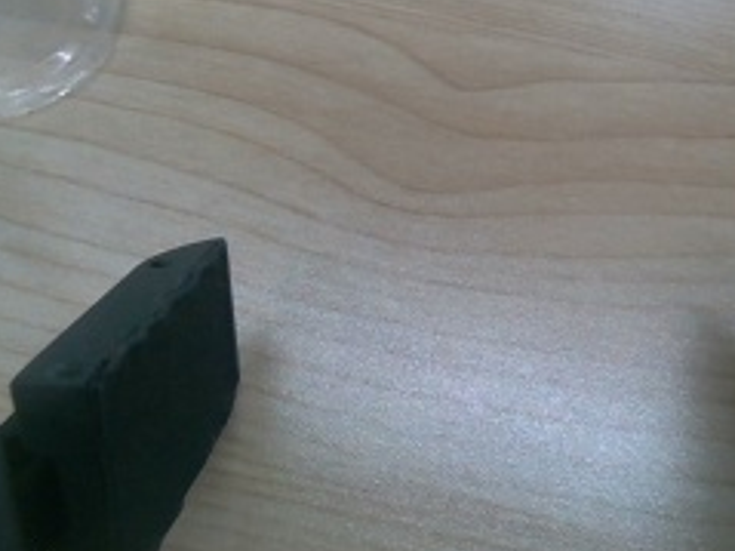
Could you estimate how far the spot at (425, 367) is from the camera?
~107 mm.
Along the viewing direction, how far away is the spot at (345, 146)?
~125 mm.
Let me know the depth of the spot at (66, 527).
~68 mm.
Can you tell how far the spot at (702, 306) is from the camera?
~107 mm.
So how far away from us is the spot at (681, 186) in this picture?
~116 mm.
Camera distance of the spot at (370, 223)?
~118 mm.
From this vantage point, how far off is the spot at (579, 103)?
~125 mm.
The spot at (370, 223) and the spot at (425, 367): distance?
~28 mm.
